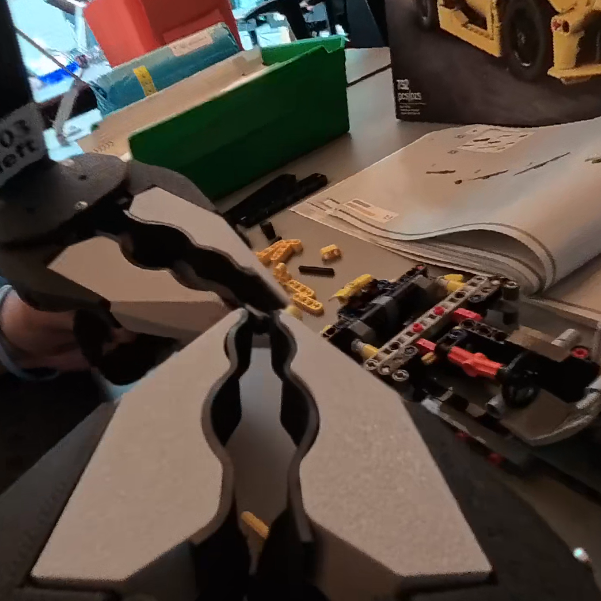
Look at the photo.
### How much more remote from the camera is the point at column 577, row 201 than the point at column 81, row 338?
2.9 in

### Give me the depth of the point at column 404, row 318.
10.6 in

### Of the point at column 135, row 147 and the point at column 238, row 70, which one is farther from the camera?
the point at column 238, row 70

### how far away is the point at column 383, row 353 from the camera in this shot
9.0 in

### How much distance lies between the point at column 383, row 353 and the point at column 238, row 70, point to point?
24.2 in

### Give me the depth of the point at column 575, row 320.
9.9 in

